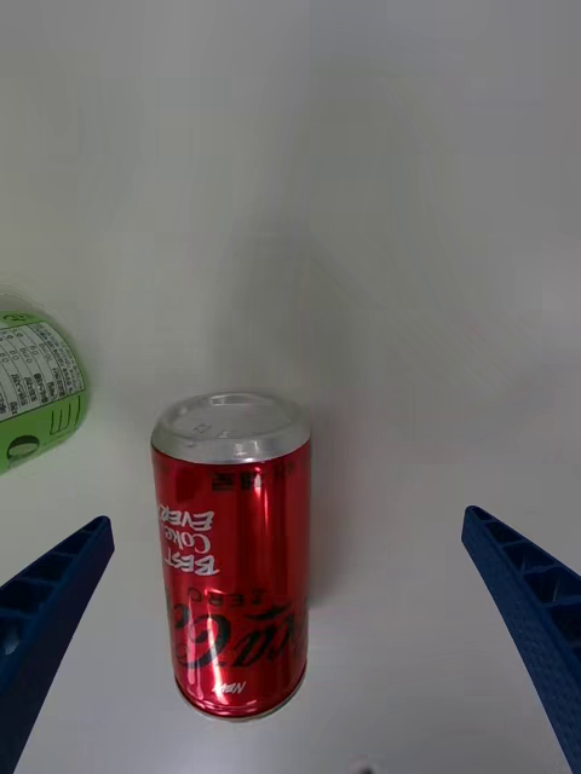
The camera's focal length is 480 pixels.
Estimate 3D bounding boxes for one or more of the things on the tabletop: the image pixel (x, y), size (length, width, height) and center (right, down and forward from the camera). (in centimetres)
1. red soda can: [233, 468]; [9.5, 6.8, 5.6]; [-2.6, 5.6, 17.2] cm

